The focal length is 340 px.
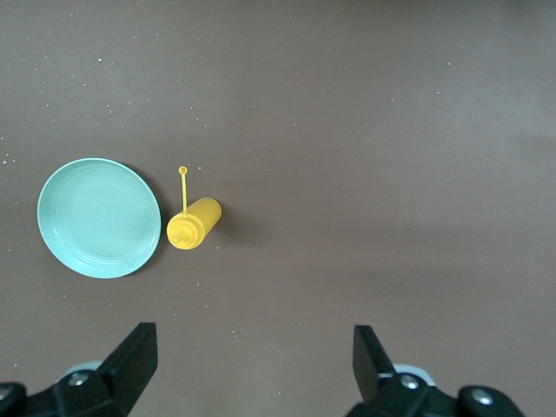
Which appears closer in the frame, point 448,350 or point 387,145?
point 387,145

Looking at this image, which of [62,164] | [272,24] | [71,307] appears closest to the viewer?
[272,24]

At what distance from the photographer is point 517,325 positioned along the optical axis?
0.604 metres

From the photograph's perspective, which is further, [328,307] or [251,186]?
[328,307]

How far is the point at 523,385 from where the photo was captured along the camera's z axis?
625 mm

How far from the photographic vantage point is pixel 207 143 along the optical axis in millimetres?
541

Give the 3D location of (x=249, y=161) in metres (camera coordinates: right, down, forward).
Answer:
(-0.049, -0.079, 0.547)

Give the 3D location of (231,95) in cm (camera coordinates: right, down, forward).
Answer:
(-7.7, -18.1, 52.8)

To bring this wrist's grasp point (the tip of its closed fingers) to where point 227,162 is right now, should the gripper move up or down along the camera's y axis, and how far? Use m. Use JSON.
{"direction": "up", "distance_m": 0.136}

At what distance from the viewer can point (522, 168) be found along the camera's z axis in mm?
554

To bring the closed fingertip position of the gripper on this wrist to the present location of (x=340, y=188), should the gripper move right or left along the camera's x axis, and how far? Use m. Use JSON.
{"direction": "right", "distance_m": 0.110}

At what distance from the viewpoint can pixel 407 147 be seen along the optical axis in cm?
54.6

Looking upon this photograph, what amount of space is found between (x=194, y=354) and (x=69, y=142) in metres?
0.422

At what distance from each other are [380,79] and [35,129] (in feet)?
1.829

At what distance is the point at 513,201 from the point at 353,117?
1.017 ft

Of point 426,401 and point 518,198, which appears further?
point 518,198

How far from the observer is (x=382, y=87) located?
0.529m

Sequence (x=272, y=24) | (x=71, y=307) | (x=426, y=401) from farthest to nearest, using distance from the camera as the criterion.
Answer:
(x=71, y=307) → (x=272, y=24) → (x=426, y=401)

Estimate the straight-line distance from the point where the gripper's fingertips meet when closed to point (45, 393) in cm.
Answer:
8.6

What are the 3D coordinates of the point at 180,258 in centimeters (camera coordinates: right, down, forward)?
(-17.1, 8.3, 57.6)

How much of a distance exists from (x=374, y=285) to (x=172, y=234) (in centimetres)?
35.9

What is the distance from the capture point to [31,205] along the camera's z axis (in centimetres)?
55.7

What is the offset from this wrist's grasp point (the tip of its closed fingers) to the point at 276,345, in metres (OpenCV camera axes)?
(0.004, 0.186, 0.444)

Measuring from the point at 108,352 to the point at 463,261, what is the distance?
25.84 inches

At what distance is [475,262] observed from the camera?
583 millimetres

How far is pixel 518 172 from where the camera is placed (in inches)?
21.86

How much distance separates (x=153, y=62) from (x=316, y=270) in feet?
1.405
